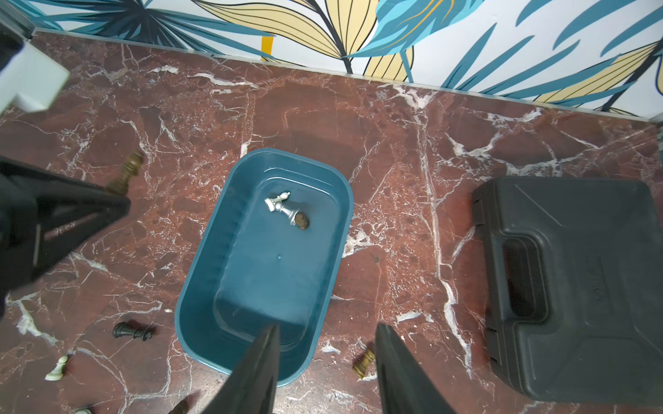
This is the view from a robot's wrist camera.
Is the gripper more to the left than the white figurine at (54, 375) is? Return a boolean.
Answer: False
Is the gripper more to the left than the large black plastic case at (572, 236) is? Return a boolean.
Answer: True
How far in front of the tool tip does the large black plastic case sit along the gripper's axis, ignoring sideways offset? (Unit: cm)
Answer: About 16.7 cm, forward only.
